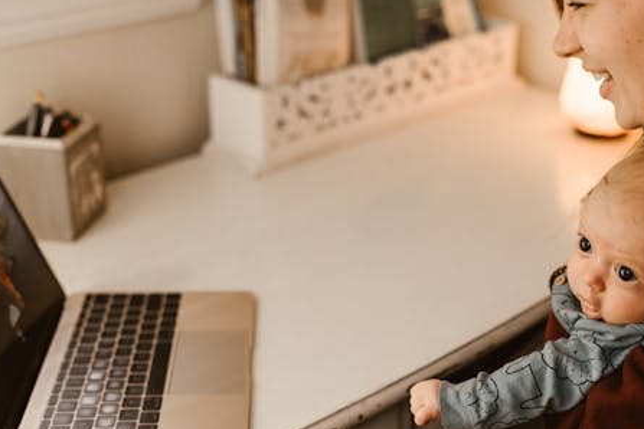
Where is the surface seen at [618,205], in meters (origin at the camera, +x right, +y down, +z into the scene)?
(0.29, -0.01, 0.92)

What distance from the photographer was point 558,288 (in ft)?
3.49

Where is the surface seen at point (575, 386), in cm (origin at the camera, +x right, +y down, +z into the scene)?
(27, 18, 99)

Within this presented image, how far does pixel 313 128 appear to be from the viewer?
5.34ft

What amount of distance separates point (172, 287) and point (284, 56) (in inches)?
19.3

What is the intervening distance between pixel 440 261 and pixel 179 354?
398 mm

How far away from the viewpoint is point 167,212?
147cm

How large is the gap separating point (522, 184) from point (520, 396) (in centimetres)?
62

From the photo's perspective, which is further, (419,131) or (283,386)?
(419,131)

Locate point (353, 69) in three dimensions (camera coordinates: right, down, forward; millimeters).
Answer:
(56, -254, 1655)

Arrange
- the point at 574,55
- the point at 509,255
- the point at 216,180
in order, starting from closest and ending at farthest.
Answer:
the point at 574,55
the point at 509,255
the point at 216,180

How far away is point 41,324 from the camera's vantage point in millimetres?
1166

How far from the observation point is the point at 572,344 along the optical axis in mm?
999

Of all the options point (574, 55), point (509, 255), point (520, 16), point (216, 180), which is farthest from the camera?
point (520, 16)

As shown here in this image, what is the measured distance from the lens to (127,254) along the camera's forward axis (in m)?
1.35

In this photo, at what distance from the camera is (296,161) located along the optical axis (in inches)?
63.9

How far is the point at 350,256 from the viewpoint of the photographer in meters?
1.34

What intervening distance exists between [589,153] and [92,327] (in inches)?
36.8

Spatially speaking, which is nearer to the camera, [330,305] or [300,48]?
[330,305]

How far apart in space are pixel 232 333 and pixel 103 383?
16 centimetres

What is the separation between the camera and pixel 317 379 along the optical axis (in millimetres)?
1097

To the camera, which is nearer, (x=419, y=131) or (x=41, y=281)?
(x=41, y=281)

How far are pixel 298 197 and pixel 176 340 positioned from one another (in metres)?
0.42
